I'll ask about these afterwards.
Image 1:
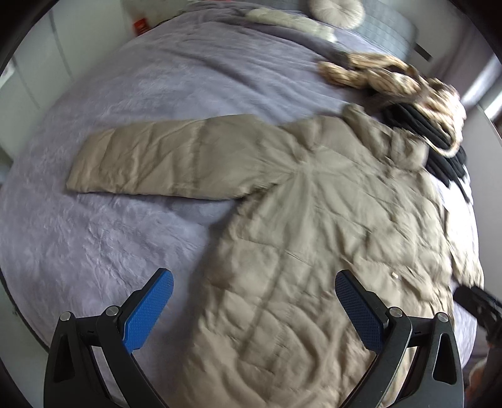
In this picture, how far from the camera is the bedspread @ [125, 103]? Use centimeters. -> 34.4 cm.
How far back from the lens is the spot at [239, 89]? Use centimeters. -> 40.8 cm.
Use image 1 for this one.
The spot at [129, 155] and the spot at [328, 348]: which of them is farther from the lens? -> The spot at [129, 155].
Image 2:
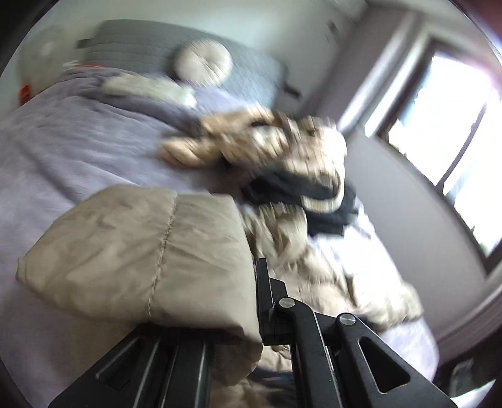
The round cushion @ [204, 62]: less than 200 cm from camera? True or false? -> True.
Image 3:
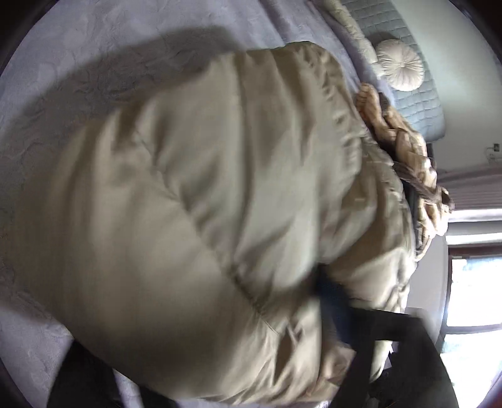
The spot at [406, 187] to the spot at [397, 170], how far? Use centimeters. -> 4.6 cm.
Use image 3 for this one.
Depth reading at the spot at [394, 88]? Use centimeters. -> 85.9 cm.
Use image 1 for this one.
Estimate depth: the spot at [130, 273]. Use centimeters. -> 22.5 cm.
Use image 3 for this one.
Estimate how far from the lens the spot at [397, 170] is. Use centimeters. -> 34.3 cm.
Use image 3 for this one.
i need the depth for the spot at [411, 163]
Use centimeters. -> 33.7 cm.
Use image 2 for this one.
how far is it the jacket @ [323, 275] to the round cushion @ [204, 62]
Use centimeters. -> 140.0 cm.
